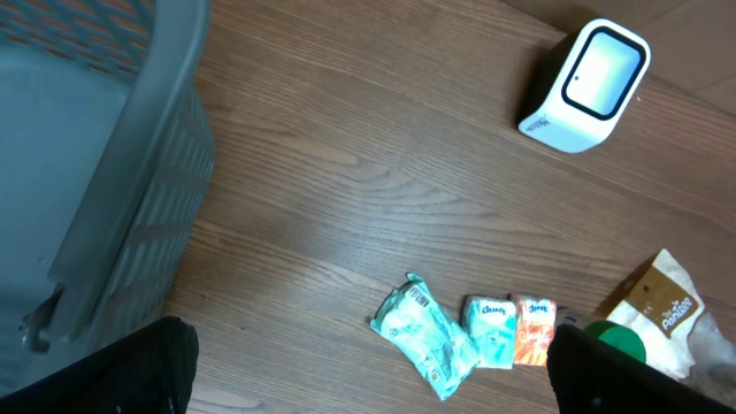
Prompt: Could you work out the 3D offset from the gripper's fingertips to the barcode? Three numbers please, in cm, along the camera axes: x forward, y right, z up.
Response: (31.4, 5.2, -5.9)

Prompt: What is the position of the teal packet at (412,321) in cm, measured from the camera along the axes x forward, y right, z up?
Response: (40.7, 4.7, -12.3)

